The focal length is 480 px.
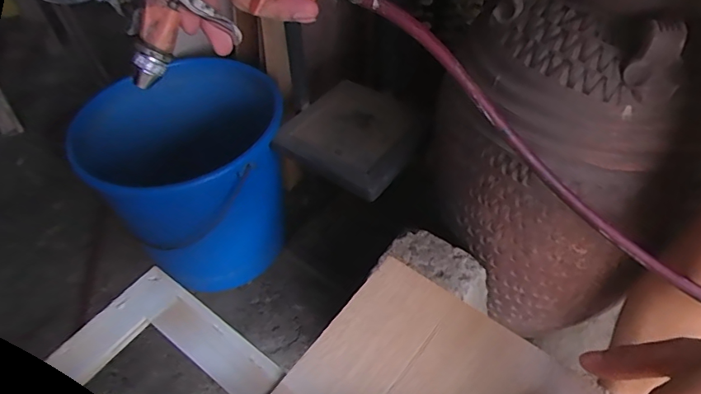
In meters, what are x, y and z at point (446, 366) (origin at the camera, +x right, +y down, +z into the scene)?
(0.072, 0.127, 0.360)

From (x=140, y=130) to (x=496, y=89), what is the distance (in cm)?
59.1

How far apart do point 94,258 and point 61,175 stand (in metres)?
0.33

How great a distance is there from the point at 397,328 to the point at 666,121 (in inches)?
12.93

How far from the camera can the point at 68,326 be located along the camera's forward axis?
36.71 inches

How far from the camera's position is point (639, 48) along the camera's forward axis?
1.517 feet

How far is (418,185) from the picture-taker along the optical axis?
3.093 feet

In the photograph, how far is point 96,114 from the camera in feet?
2.52

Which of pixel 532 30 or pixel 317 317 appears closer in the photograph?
pixel 532 30

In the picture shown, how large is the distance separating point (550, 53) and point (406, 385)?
35.7 centimetres

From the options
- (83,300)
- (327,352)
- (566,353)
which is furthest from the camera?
(83,300)

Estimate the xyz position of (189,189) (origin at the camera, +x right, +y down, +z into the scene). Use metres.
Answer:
(-0.232, -0.010, 0.692)

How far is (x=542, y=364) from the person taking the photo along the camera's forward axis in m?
0.36

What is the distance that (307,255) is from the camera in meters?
0.99

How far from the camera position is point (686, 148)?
1.536ft

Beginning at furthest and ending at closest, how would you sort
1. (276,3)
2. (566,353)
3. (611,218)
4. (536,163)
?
(566,353) > (611,218) > (536,163) > (276,3)

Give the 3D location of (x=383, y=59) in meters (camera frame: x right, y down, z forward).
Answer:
(0.073, -0.302, 1.060)

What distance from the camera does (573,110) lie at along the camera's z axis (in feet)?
1.58

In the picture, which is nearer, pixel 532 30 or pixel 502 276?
pixel 532 30

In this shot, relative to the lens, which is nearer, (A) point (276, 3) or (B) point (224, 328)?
(A) point (276, 3)

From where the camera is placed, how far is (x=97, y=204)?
114.1 centimetres

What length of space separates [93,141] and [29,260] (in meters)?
0.42

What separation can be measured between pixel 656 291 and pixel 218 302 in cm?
74.6
